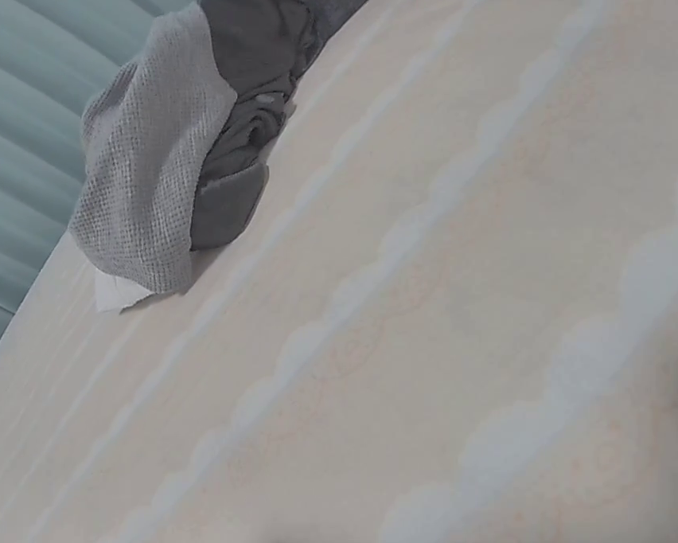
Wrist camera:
Quick one: depth of point [4, 222]?
Options: 1.875 metres | 1.139 metres
1.139 metres
What's the z-distance of point [25, 207] from the camera?
Options: 1.164 metres | 1.969 metres
1.164 metres
What is the depth value of point [522, 138]?
Options: 0.093 metres | 0.149 metres
0.149 metres
Point [196, 125] or point [383, 376], farther from camera?
Options: point [196, 125] | point [383, 376]
point [196, 125]
